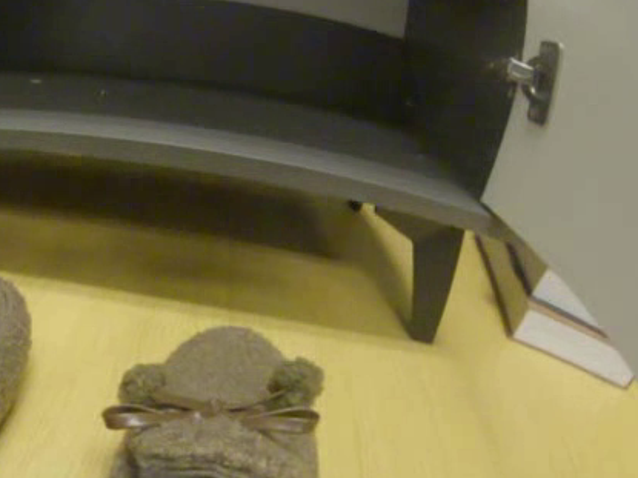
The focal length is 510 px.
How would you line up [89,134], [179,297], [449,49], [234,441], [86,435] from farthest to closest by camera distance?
[449,49] > [179,297] > [89,134] > [86,435] > [234,441]

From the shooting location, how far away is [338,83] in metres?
0.525

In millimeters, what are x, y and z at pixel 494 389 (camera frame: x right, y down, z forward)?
(147, 116, 353)

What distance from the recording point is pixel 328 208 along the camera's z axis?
0.569m

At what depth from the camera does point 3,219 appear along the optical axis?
0.356 m

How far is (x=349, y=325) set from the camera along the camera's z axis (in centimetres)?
36.3

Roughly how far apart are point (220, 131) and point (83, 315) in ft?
0.531

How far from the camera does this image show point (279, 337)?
32.1cm

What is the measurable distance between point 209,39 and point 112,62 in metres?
0.108

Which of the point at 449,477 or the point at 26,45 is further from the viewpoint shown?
the point at 26,45

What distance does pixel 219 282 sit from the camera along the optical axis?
1.181 ft

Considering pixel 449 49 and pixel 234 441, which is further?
pixel 449 49

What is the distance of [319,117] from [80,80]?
220 millimetres

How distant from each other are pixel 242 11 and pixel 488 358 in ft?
1.405

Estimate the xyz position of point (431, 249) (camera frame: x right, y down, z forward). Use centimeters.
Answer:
(8.3, 0.5, 35.3)

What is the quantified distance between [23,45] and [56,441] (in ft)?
1.562

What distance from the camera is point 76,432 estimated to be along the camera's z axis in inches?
7.65

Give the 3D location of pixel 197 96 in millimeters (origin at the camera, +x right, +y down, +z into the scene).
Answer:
(-95, -145, 416)

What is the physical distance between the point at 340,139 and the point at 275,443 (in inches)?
11.23

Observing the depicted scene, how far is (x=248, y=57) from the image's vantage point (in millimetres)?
494

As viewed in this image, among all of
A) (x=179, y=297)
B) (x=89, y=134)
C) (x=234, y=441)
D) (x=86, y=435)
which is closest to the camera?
(x=234, y=441)

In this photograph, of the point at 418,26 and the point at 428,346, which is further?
the point at 418,26

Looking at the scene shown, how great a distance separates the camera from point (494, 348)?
1.343 ft
